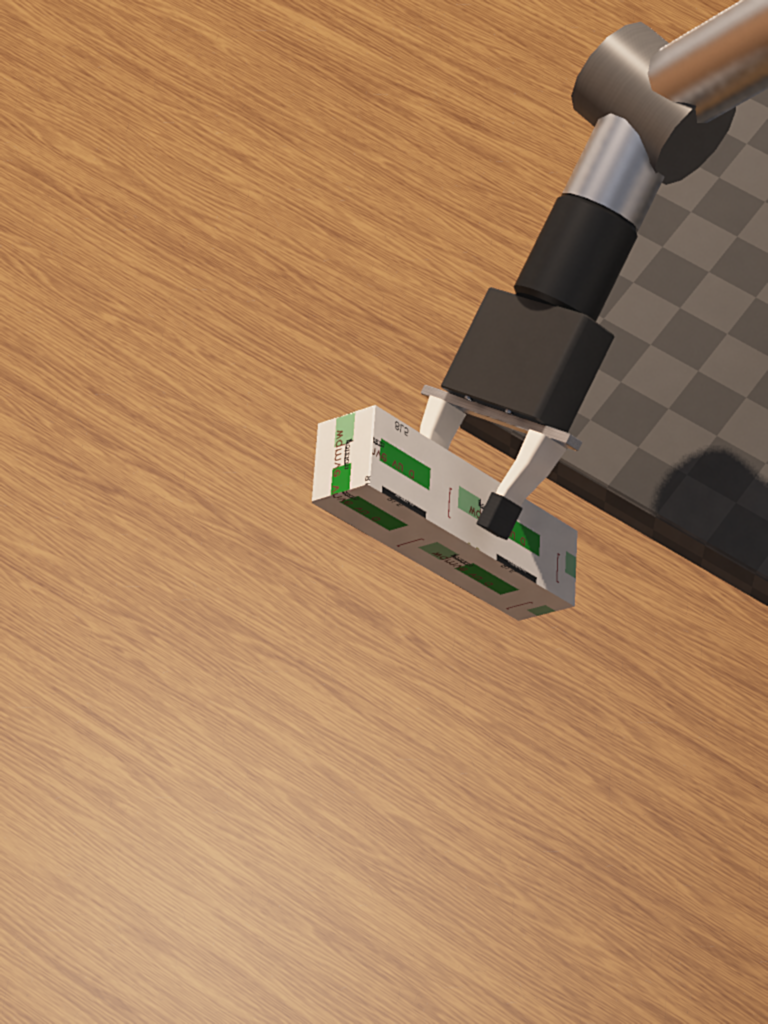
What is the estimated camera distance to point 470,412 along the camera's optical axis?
60.47 inches

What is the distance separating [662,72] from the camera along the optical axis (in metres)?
1.499

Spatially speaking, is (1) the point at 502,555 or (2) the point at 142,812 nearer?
(1) the point at 502,555

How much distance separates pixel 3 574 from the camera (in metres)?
2.563

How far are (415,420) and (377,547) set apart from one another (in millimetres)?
150

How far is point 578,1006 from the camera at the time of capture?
7.664ft

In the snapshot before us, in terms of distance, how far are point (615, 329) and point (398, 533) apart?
1.046ft

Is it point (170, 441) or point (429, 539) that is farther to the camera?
point (170, 441)

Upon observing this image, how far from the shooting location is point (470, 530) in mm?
1494

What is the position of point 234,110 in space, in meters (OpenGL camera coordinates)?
(-0.158, 0.423, -2.868)

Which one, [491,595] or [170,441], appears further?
[170,441]

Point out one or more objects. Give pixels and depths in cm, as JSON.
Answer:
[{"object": "box", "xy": [441, 514], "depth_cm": 147.6}]

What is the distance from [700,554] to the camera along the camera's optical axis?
1666mm

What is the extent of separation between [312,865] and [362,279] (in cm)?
64.8

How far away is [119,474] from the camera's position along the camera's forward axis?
2.624 meters

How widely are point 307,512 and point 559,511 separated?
24.1 cm

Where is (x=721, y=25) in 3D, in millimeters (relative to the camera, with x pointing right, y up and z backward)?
(182, 263, -1469)

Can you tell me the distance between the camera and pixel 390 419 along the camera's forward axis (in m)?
1.459
